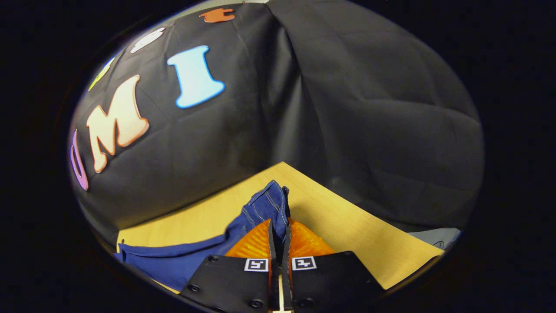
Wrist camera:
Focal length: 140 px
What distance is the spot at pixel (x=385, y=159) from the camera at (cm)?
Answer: 42.6 cm
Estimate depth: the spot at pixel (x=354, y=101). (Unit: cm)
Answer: 41.2 cm
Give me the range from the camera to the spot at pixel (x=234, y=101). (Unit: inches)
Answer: 17.2 in
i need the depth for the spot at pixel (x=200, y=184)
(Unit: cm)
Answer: 43.2 cm
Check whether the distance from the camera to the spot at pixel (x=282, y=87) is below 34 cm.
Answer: no
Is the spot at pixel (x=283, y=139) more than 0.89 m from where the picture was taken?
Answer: no
